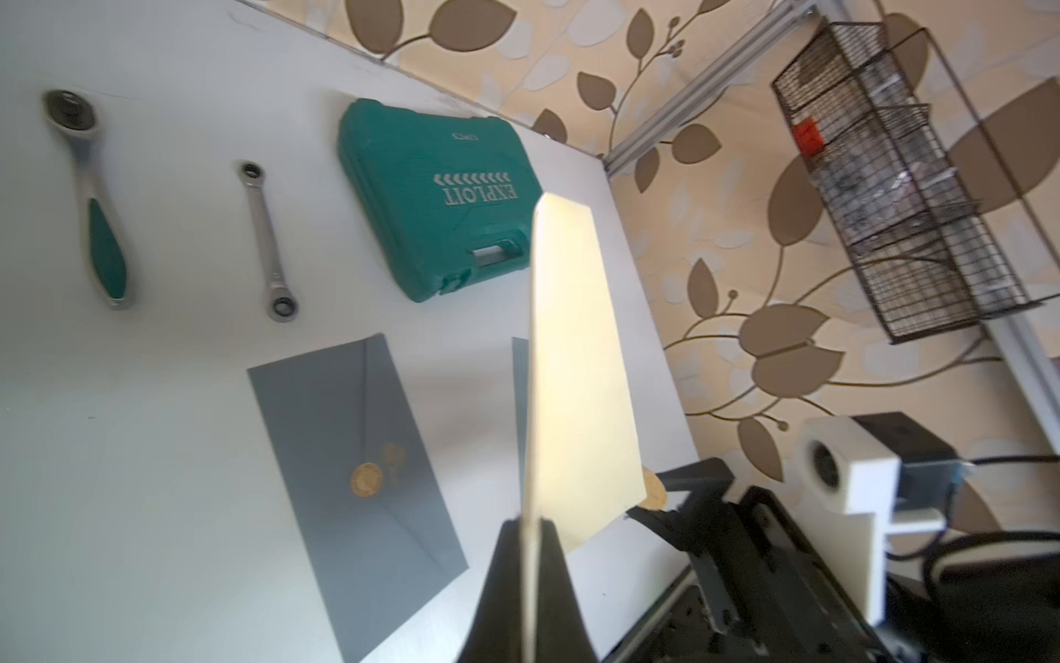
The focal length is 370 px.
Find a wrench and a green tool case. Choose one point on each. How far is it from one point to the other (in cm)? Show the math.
Wrench: at (281, 305), depth: about 31.2 cm
Green tool case: at (443, 180), depth: about 40.1 cm
Offset in the image plane: about 17.6 cm
Depth offset = 40.1 - 31.2 = 8.9 cm
Total distance = sqrt(offset in the image plane^2 + depth offset^2) = sqrt(17.6^2 + 8.9^2) = 19.7 cm
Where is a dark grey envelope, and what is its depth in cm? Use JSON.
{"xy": [384, 551], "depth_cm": 30.3}
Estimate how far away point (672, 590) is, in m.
0.511
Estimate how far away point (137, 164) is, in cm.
27.9
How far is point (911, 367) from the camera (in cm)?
52.3
